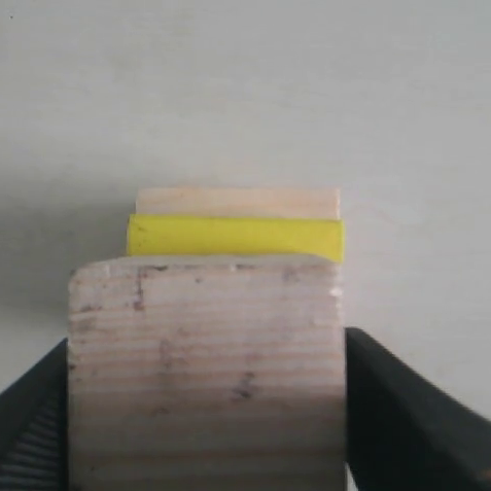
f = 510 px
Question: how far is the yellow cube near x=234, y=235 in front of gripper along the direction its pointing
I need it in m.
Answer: About 0.032 m

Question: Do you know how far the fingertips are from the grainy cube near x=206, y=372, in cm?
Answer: About 2.8 cm

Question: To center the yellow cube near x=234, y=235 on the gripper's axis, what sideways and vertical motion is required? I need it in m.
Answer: 0.006 m to the right / 0.021 m up

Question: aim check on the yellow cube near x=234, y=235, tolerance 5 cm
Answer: Yes

